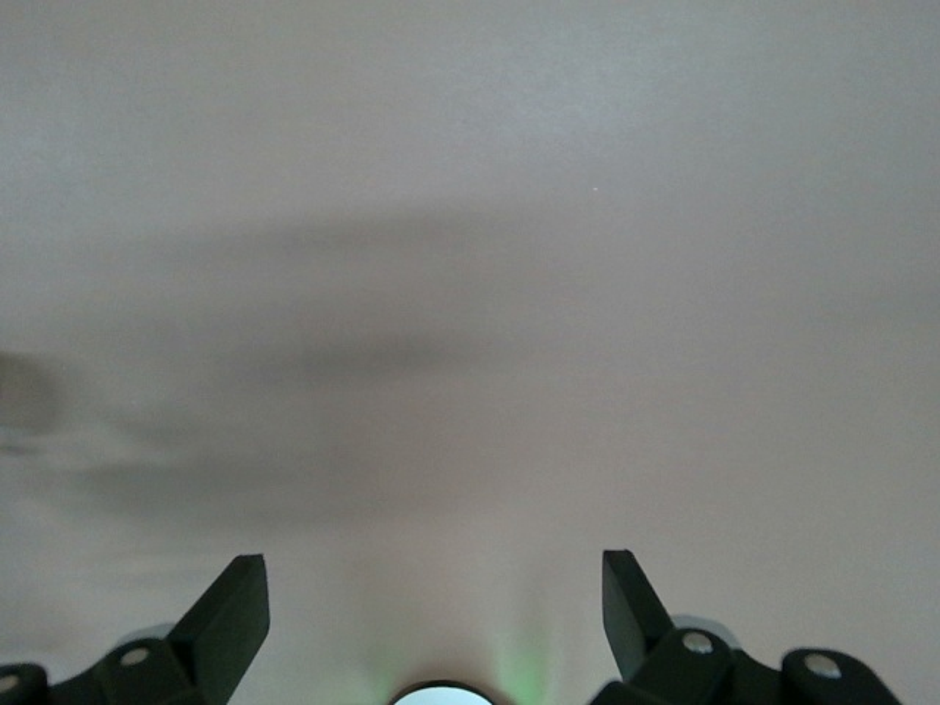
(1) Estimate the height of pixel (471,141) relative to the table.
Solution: 0 cm
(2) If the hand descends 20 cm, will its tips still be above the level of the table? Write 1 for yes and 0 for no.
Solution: 1
